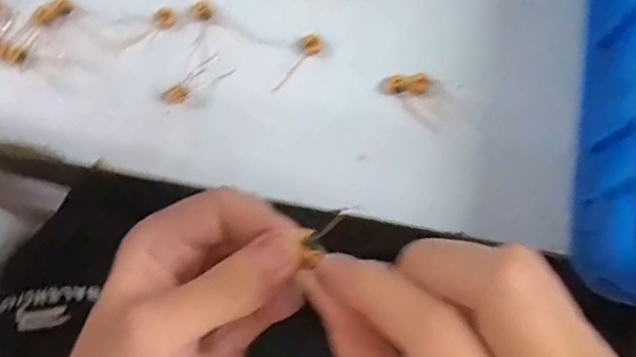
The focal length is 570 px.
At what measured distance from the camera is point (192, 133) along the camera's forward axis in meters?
0.33

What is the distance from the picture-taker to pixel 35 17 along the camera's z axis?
333mm

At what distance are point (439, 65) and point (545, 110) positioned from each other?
64mm

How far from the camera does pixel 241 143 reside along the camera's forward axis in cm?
32.5

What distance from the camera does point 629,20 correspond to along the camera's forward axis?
1.009 feet

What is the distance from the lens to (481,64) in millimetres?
331

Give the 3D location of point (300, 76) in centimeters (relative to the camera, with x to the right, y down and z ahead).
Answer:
(-1.0, -5.9, 33.0)

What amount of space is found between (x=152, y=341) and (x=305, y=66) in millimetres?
186

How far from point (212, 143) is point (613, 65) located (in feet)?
0.73

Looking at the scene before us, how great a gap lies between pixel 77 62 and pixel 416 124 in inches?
7.81

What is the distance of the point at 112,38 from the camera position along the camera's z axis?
334 mm

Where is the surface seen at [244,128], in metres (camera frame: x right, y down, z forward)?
(-0.042, -0.028, 0.326)

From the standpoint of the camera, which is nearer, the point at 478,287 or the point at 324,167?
the point at 478,287

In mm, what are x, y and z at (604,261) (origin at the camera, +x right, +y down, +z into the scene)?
(142, 41, 283)

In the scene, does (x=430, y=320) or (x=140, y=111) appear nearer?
(x=430, y=320)

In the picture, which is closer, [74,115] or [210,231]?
[210,231]

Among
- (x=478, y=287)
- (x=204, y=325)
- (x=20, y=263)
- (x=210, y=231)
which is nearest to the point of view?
(x=478, y=287)

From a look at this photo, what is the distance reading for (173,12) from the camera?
336 millimetres

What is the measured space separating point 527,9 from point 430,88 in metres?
0.08

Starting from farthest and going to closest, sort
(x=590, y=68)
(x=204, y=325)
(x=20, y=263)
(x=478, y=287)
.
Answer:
1. (x=20, y=263)
2. (x=590, y=68)
3. (x=204, y=325)
4. (x=478, y=287)

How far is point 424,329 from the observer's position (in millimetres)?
158

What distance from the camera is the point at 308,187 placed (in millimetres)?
322

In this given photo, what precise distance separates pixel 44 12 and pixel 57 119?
0.07 m
